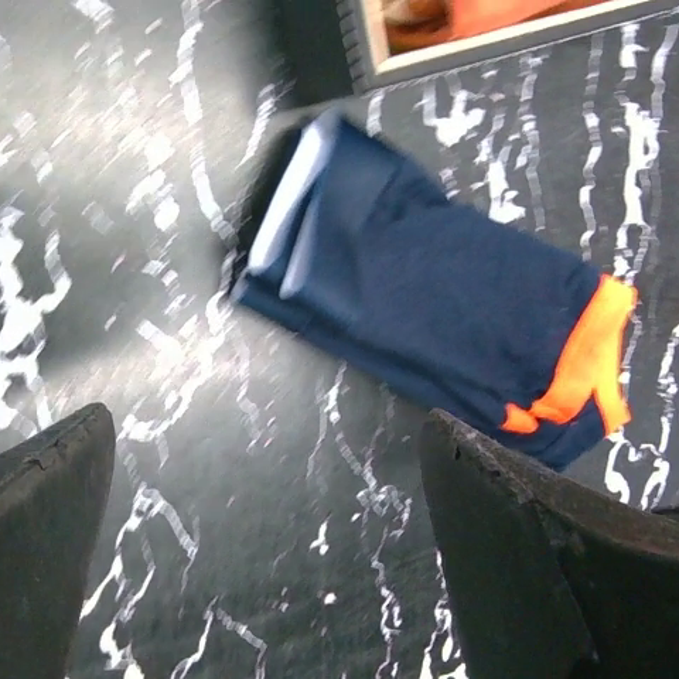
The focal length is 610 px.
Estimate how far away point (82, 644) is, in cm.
24.3
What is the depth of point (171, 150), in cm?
21.5
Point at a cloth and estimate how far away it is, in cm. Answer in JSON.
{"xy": [467, 311], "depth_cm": 27.1}
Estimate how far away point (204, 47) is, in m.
0.212
